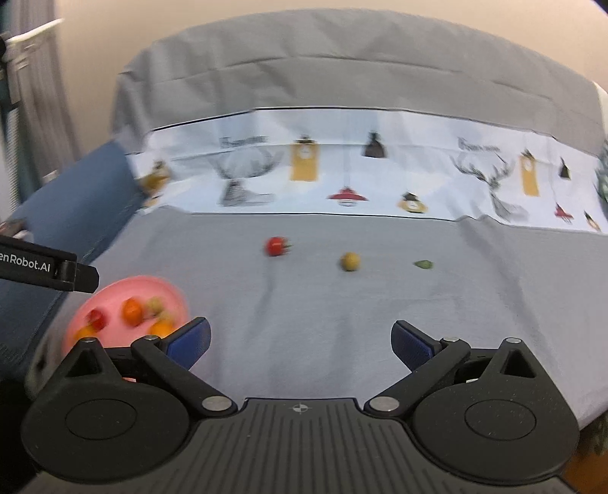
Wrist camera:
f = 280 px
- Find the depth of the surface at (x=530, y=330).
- 0.297 m
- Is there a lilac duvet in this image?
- nope
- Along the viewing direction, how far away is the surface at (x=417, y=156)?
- 0.624 m
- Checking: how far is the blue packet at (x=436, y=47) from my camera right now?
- not in the image
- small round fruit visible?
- yep
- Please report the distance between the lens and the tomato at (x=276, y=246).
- 0.458 m
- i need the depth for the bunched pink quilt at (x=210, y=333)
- not found
